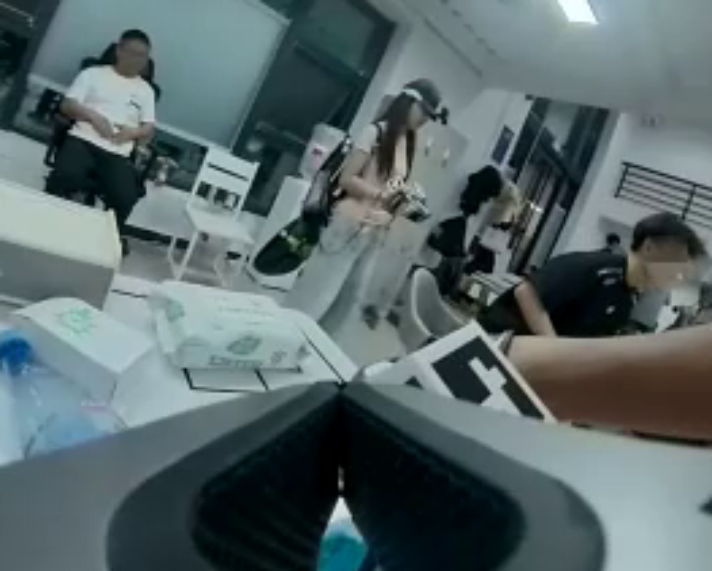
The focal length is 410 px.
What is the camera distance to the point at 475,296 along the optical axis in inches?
171.72

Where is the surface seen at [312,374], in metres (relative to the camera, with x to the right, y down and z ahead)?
(-0.057, 0.121, 0.559)

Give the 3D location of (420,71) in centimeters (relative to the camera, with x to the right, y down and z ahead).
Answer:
(63.2, -194.7, 343.0)

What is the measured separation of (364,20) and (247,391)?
367.4 centimetres

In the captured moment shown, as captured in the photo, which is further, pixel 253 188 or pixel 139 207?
pixel 253 188

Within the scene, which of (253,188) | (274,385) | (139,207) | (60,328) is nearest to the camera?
(60,328)

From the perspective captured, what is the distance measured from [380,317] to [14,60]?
137.34 inches

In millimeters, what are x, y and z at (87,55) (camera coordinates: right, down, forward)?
(-1740, -1405, 2044)

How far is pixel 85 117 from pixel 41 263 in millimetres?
1827

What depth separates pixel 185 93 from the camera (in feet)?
8.497

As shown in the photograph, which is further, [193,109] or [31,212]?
[193,109]

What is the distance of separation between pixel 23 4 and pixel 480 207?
4.562 m

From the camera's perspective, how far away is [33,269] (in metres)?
0.340

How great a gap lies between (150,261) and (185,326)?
2.303m

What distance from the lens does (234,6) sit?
246.7 centimetres

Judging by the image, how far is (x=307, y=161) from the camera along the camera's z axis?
2922 mm

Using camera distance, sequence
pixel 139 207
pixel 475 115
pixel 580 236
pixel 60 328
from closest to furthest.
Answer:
pixel 60 328, pixel 139 207, pixel 475 115, pixel 580 236

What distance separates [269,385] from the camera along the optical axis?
493mm

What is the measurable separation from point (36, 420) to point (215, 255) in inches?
107.53

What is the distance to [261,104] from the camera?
9.821 feet

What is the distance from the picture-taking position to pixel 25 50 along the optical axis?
1.775 metres

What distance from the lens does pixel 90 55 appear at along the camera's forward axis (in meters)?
2.055

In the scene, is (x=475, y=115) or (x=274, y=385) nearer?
(x=274, y=385)
